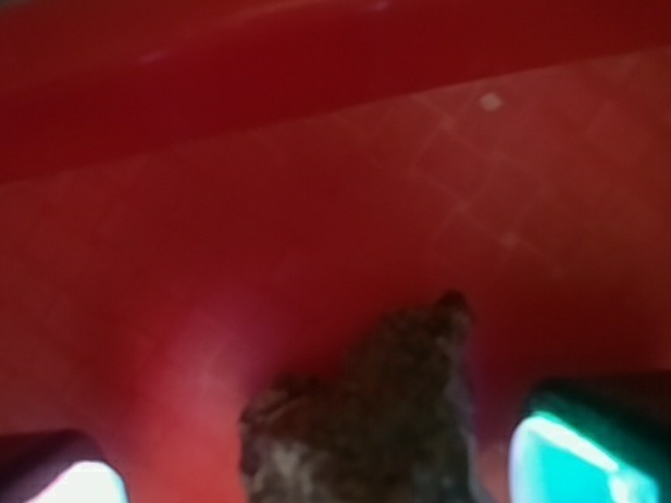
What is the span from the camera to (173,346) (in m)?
0.092

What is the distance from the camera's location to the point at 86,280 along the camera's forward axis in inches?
3.61

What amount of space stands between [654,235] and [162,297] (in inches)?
3.47

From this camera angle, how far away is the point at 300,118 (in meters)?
0.090

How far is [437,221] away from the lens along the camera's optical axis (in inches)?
3.55

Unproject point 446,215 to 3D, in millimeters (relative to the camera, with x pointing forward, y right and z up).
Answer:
(90, 19, 6)

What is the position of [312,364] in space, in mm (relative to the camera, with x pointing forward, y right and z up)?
(91, -4, -20)

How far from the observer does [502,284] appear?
0.296 feet

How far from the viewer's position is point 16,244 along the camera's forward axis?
92mm

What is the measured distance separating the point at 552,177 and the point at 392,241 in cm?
3.0

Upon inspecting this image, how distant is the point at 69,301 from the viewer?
0.092 metres

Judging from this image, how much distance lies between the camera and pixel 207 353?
92 millimetres

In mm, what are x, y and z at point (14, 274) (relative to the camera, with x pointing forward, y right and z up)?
(92, -60, -4)

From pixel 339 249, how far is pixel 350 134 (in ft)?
0.066

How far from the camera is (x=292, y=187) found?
0.091m

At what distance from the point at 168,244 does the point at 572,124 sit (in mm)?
73

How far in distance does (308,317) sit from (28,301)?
0.053 m
